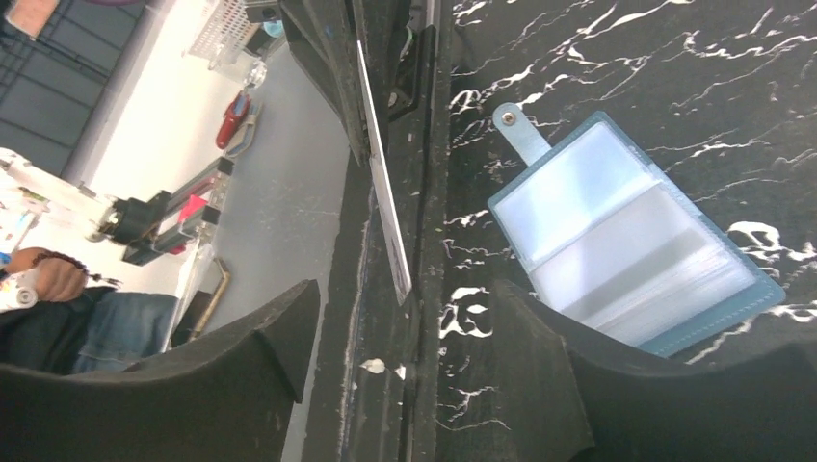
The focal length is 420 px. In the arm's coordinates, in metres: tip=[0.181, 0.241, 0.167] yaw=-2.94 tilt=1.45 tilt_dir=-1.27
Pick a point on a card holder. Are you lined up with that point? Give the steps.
Card holder: pixel (634, 267)
Going straight down, the gripper lands at: (571, 367)
Error right in the image ≈ 0.054 m
Error up in the image ≈ 0.040 m
Image right, in the arm's axes = (cos(yaw), sin(yaw)) = (cos(-2.94), sin(-2.94)) = (-0.980, -0.200)
Image up, in the arm's axes = (-sin(yaw), cos(yaw)) = (0.200, -0.980)
Move = error right · image right + error up · image up = 0.054 · (-0.980, -0.200) + 0.040 · (0.200, -0.980) = (-0.045, -0.050) m
New position = tip + move = (0.181, 0.241) + (-0.045, -0.050) = (0.136, 0.191) m
Distance to move = √((-0.045)² + (-0.050)²) = 0.067 m
Lined up (within 0.02 m)? 0.067 ≥ 0.02, so no
